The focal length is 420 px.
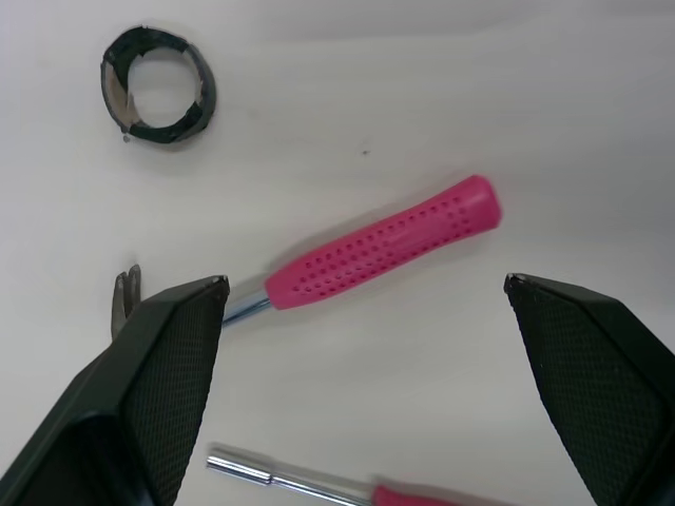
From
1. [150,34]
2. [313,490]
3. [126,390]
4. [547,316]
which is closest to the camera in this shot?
[126,390]

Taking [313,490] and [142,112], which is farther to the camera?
[313,490]

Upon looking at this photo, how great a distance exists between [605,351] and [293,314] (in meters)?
0.145

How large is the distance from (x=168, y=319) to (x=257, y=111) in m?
0.125

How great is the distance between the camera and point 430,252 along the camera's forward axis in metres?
0.182

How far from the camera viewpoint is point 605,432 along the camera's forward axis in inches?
2.61

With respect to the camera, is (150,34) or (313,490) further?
(313,490)

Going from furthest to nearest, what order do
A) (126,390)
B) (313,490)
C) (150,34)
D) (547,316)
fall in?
(313,490), (150,34), (547,316), (126,390)

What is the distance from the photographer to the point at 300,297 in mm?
174

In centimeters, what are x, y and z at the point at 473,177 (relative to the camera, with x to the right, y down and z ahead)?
(5.4, -3.0, 16.5)

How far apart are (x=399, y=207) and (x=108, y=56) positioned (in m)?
0.132

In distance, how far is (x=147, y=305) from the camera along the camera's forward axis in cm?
7.4

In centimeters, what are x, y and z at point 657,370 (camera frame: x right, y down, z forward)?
(4.7, 1.7, 6.0)

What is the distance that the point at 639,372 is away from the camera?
0.194ft

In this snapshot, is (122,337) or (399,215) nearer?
(122,337)

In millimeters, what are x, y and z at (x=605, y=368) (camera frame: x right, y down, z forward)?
(43, 18, 66)

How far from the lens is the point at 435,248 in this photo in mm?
171

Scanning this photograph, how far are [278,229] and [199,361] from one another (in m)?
0.109

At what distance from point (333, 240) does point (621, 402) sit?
0.412ft

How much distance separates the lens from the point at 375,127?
172 millimetres

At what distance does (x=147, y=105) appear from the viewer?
17.5 centimetres

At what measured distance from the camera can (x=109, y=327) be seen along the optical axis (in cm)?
20.3
